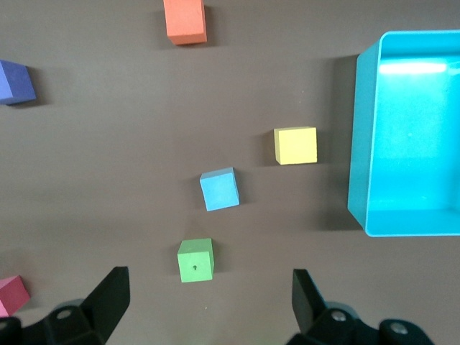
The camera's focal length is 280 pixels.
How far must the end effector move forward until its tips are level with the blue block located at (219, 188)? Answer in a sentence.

Depth-wise, along the approach, the blue block located at (219, 188) lies in front of the fingers by 33.5 cm.

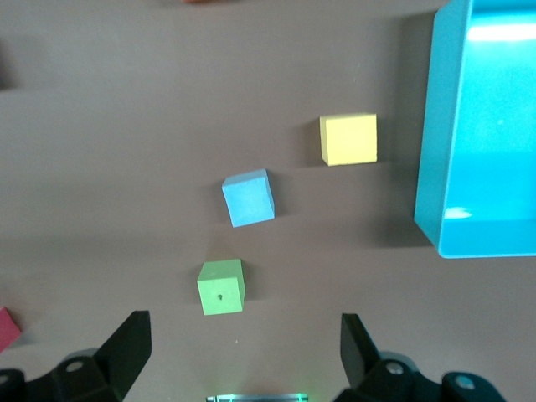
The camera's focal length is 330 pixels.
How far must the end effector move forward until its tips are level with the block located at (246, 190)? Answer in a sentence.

Depth-wise, along the approach, the block located at (246, 190) lies in front of the fingers by 28.1 cm.

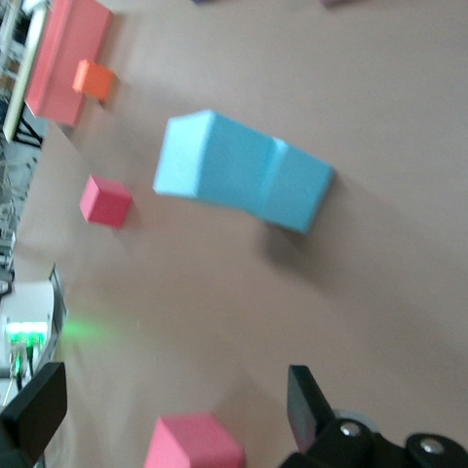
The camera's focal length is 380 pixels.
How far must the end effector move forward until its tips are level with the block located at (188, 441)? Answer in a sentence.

Depth-wise, along the approach, the block located at (188, 441) lies in front of the fingers by 13.5 cm.

